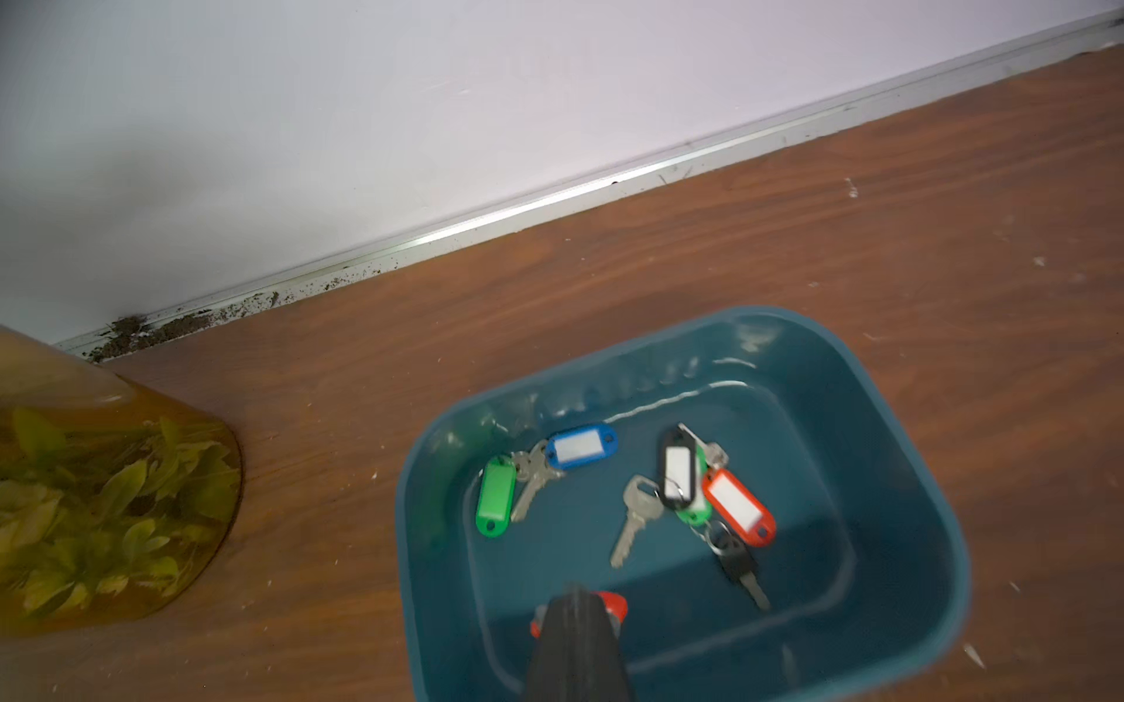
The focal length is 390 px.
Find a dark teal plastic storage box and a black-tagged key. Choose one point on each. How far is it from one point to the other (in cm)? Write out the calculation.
Dark teal plastic storage box: at (751, 374), depth: about 25.8 cm
Black-tagged key: at (735, 559), depth: about 22.6 cm
Offset across the image: about 10.2 cm
Depth offset = 25.8 - 22.6 = 3.2 cm
Distance = sqrt(offset across the image^2 + depth offset^2) = sqrt(10.2^2 + 3.2^2) = 10.7 cm
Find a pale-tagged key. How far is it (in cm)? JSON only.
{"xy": [646, 508], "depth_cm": 24.3}
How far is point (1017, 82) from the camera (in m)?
0.346
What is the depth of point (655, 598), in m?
0.227
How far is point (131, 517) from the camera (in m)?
0.227
